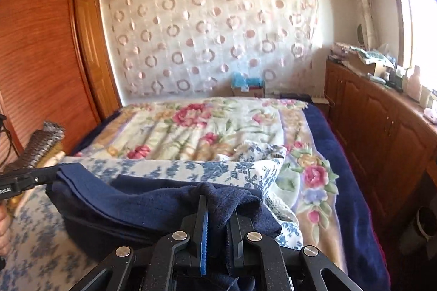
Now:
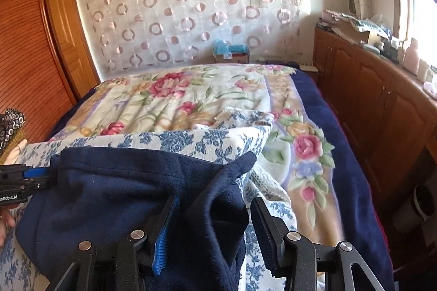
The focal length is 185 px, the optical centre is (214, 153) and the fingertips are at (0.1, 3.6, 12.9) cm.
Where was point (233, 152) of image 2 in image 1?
[257, 179]
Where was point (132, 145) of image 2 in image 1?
[179, 170]
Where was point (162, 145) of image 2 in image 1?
[205, 172]
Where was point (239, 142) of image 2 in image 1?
[261, 172]
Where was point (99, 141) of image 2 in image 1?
[148, 165]
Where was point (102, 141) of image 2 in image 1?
[151, 165]
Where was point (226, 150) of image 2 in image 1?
[253, 177]
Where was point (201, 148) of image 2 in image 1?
[235, 175]
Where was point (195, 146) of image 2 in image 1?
[230, 174]
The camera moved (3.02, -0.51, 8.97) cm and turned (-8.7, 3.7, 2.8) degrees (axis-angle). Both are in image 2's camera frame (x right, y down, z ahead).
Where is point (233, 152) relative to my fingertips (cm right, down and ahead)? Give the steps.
In image 1: (257, 179)
Lens distortion: too large to triangulate
Depth ≈ 20.9 cm
Right of the camera = (x - centre x) × depth / focal length = (233 - 214) × 20.9 / 185 = 2.1 cm
Down from the camera = (y - centre y) × depth / focal length = (152 - 153) × 20.9 / 185 = -0.1 cm
Offset = (right, down, depth) - fingertips = (2.1, -0.1, 20.9) - (0.1, 3.6, 12.9) = (2.0, -3.7, 8.0) cm
If I closed now, would that point be between the fingertips? no
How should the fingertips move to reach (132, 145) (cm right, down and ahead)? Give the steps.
In image 1: (179, 170)
Lens distortion: too large to triangulate
Depth ≈ 23.4 cm
Right of the camera ≈ -11.3 cm
Down from the camera ≈ -1.0 cm
Offset = (right, down, depth) - fingertips = (-11.3, -1.0, 23.4) - (0.1, 3.6, 12.9) = (-11.4, -4.6, 10.5) cm
If I closed now, would that point be between the fingertips? no
